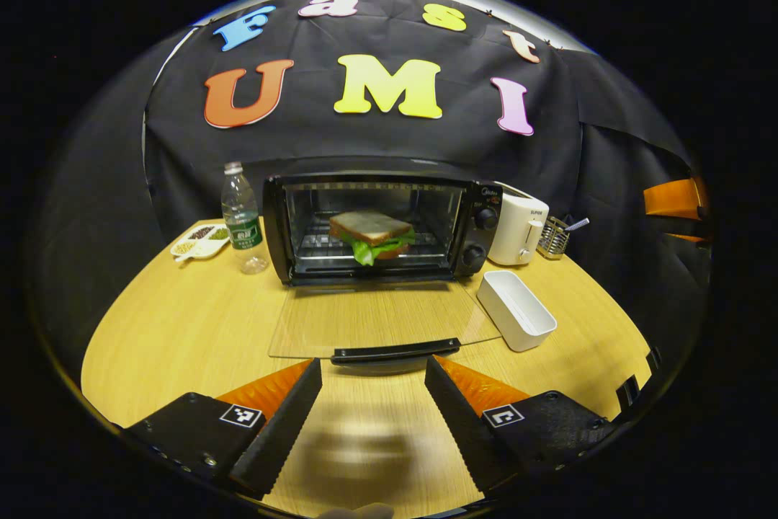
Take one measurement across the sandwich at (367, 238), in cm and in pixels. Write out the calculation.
True size ~ 12.1 cm
Edge pixels: (338, 238), (415, 238)
Size in pixels = 415 - 338 = 77 px
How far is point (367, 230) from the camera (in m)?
0.330
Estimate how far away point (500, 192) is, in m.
0.278
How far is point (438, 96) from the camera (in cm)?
52.8
